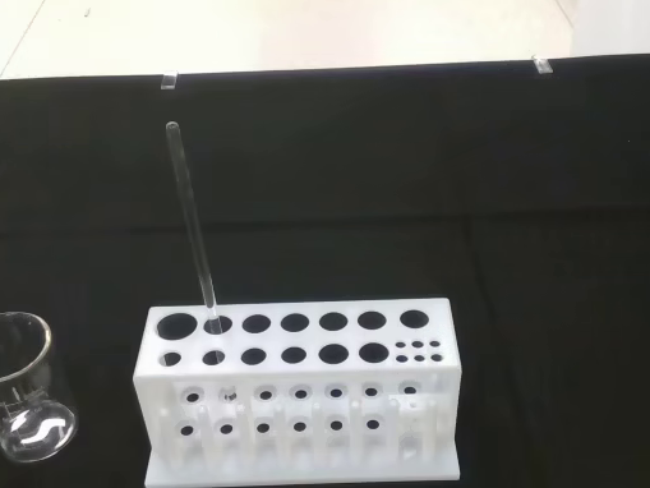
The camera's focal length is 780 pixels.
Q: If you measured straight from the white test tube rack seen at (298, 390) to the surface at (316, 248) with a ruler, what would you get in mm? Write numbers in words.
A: two hundred forty-eight millimetres
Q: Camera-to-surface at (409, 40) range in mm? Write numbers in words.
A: two thousand six hundred thirty-six millimetres
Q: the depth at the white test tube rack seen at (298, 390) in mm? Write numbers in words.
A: five hundred fifty-two millimetres
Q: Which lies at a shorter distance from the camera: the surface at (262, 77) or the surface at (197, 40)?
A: the surface at (262, 77)
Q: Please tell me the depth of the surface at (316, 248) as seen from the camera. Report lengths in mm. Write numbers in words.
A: seven hundred seventy-nine millimetres
